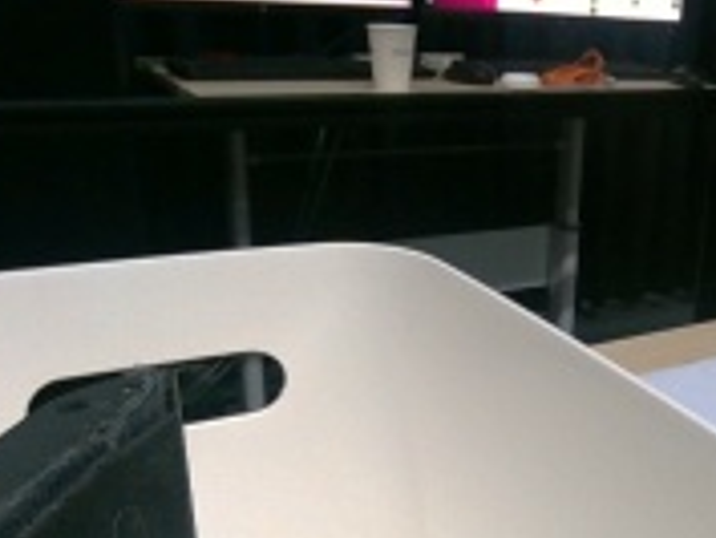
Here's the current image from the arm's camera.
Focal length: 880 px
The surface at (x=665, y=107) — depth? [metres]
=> That's 1.398 metres.
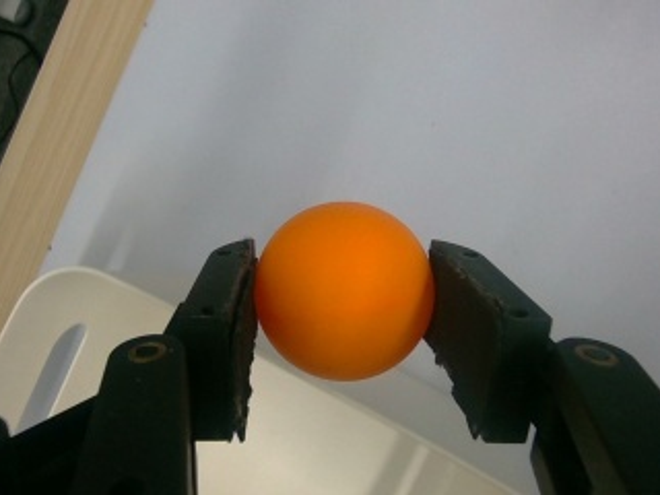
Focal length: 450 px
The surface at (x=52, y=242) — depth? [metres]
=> That's 0.365 metres.
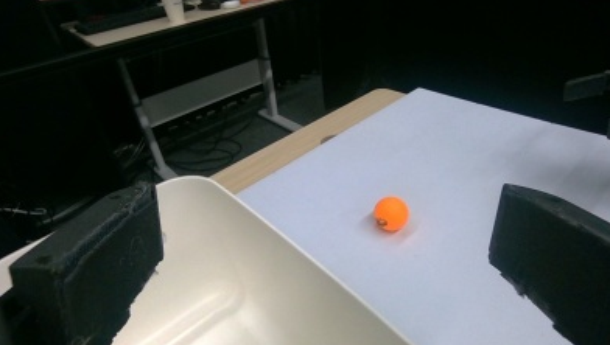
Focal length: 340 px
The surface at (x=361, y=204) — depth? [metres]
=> That's 0.457 metres.
